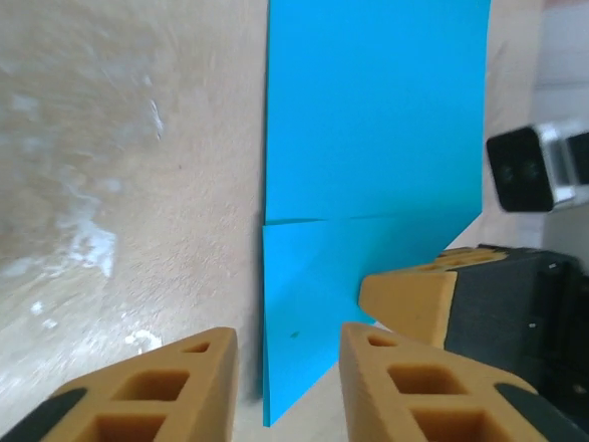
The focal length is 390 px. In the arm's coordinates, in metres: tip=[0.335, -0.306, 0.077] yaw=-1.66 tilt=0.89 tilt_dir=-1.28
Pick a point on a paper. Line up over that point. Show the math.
Paper: at (376, 94)
Where the gripper would land: (149, 278)
Error right in the picture: about 0.106 m
Error up in the picture: about 0.068 m
Picture right, in the arm's axes = (cos(yaw), sin(yaw)) = (cos(-1.66), sin(-1.66)) = (-0.089, -0.996)
Picture up, in the arm's axes = (-sin(yaw), cos(yaw)) = (0.996, -0.089)
Move = error right * picture right + error up * picture up = 0.106 * (-0.089, -0.996) + 0.068 * (0.996, -0.089) = (0.058, -0.112) m
New position = tip + move = (0.335, -0.306) + (0.058, -0.112) = (0.393, -0.418) m
Distance to move = sqrt(0.058^2 + (-0.112)^2) = 0.126 m
Lined up to begin with (within 0.02 m)? 0.126 >= 0.02, so no
